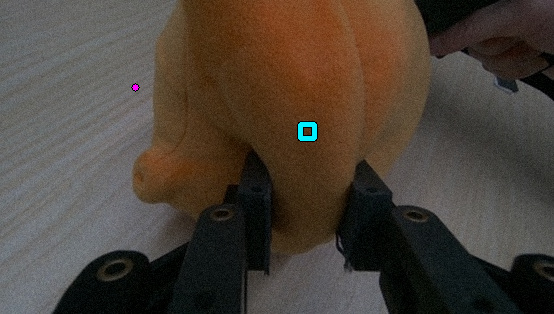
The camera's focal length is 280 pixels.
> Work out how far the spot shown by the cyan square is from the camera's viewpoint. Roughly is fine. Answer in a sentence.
By my estimate, the spot shown by the cyan square is 0.08 m from the camera.
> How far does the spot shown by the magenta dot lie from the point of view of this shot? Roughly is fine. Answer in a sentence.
Relative to the camera, the spot shown by the magenta dot sits at a depth of 0.20 m.
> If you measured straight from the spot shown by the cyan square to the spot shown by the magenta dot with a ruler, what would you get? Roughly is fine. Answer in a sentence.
Going straight from the spot shown by the cyan square to the spot shown by the magenta dot covers 0.17 m.
